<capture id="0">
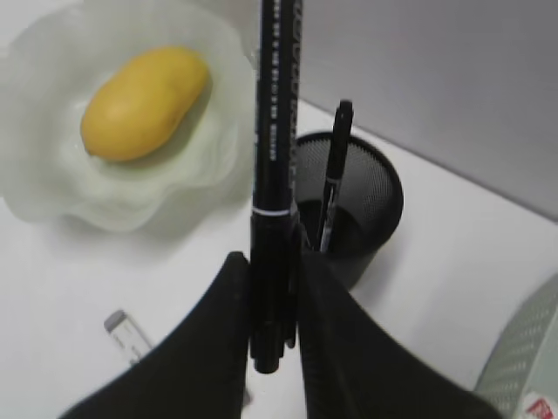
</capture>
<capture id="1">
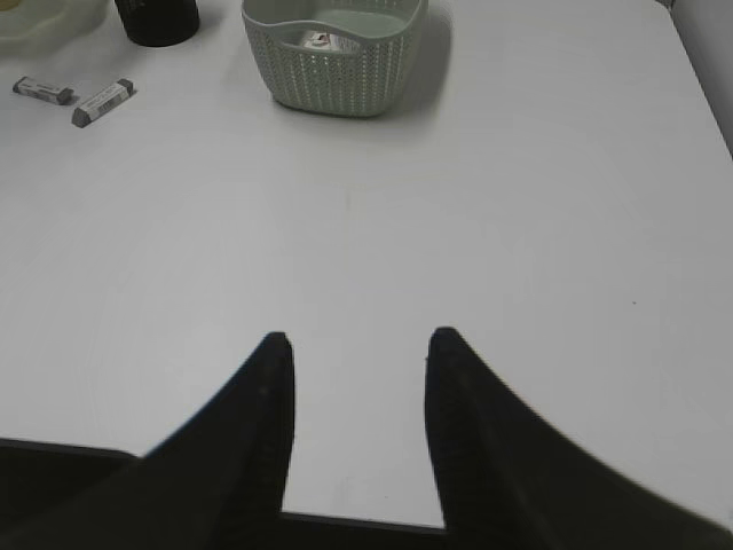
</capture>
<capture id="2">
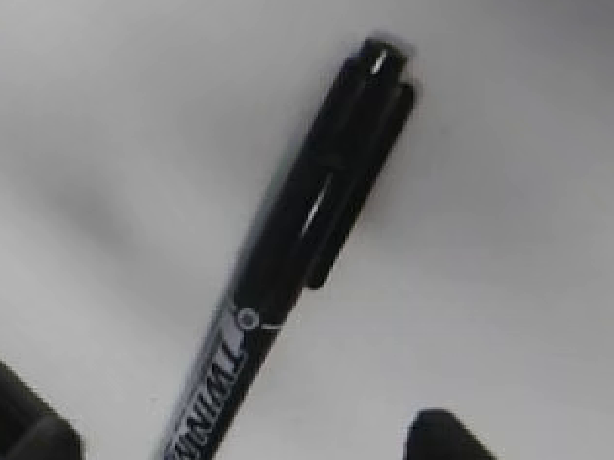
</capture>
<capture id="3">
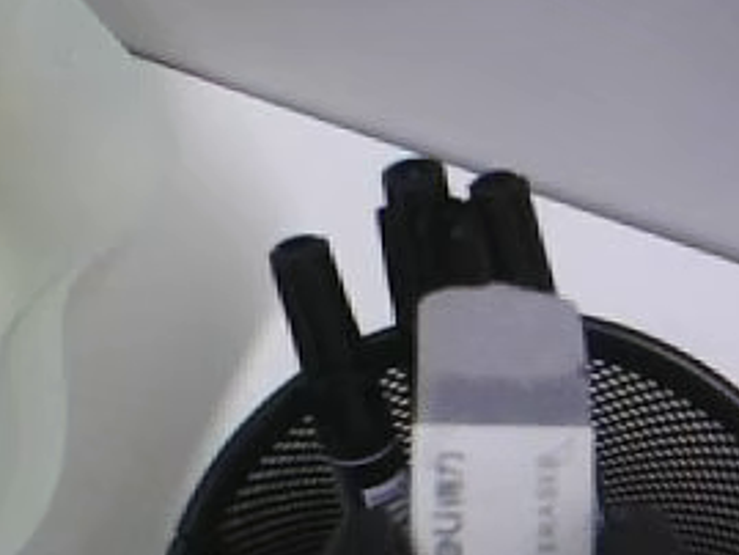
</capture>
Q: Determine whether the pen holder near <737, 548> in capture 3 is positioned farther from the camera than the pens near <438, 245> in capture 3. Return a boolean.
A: True
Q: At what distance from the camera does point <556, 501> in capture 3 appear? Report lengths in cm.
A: ~11 cm.
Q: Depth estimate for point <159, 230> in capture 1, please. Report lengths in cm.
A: ~43 cm.
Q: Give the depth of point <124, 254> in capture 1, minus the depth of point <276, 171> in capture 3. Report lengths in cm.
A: 11 cm.
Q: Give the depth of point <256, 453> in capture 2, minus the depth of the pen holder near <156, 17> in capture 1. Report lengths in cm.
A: -38 cm.
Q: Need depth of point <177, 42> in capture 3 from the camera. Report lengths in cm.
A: ~32 cm.
